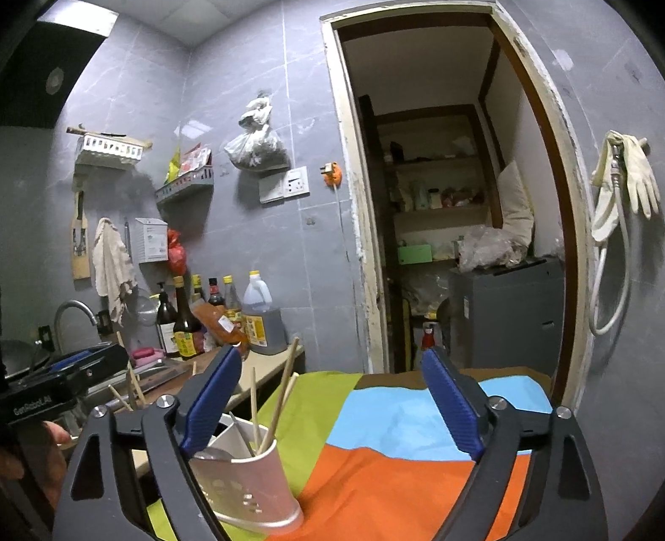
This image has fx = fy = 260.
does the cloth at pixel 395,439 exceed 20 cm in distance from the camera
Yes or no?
yes
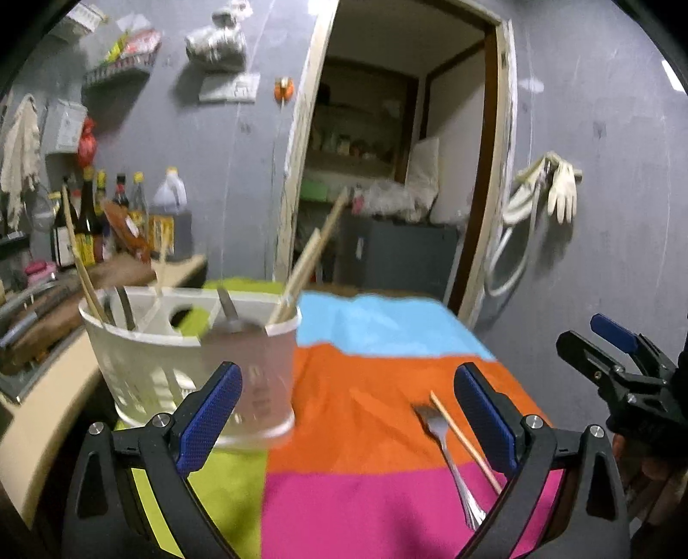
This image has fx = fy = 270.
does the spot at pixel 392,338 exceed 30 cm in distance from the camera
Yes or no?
yes
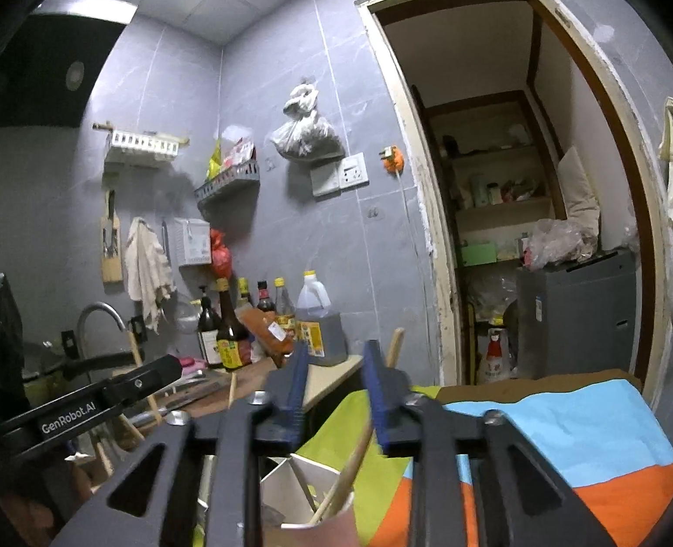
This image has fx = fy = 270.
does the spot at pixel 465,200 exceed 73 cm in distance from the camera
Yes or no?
yes
